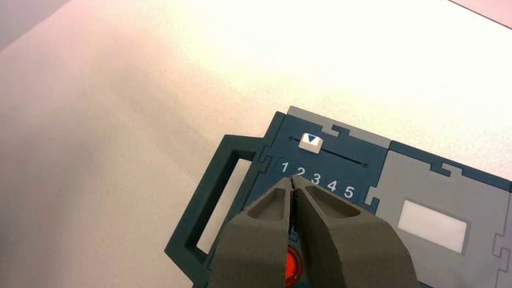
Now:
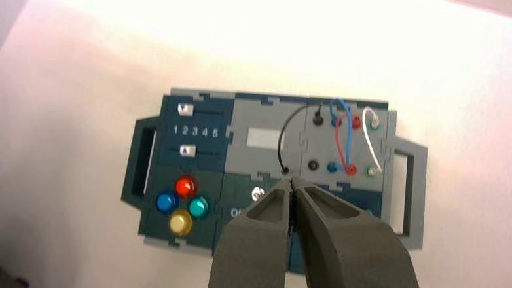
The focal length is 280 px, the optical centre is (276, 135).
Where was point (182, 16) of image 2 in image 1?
[297, 29]
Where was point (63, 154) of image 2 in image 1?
[87, 147]
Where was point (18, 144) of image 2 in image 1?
[34, 115]
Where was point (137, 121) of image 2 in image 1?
[227, 136]
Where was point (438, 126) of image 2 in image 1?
out of view
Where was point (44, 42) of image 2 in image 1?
[118, 11]
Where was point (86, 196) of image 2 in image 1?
[95, 214]
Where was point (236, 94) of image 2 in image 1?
[392, 143]
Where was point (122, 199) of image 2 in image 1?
[166, 250]
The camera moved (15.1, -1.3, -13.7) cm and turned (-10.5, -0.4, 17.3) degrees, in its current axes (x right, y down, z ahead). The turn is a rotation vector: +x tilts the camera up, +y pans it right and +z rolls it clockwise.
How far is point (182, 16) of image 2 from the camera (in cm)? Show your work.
Same point in image 1: (297, 29)
Lens distortion: small
Corrected for the turn = (297, 29) rotated by (10.5, 0.4, -17.3) degrees = (257, -36)
Shift in x = 257 - 182 = 75 px
Pixels from centre = 257 - 276 = -19 px
Depth = (focal length · move right - pixels from centre · move ahead) / shift = (280 · 15.1 - (-19) · (-13.7)) / 75 = (4228 - 260.3) / 75 = 3967.7 / 75 = 52.9 cm
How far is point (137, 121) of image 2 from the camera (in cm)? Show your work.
Same point in image 1: (227, 136)
Lens distortion: small
Corrected for the turn = (227, 136) rotated by (10.5, 0.4, -17.3) degrees = (223, 99)
Shift in x = 223 - 137 = 86 px
Pixels from centre = 223 - 276 = -53 px
Depth = (focal length · move right - pixels from centre · move ahead) / shift = (280 · 15.1 - (-53) · (-13.7)) / 86 = (4228 - 726.1) / 86 = 3501.9 / 86 = 40.7 cm
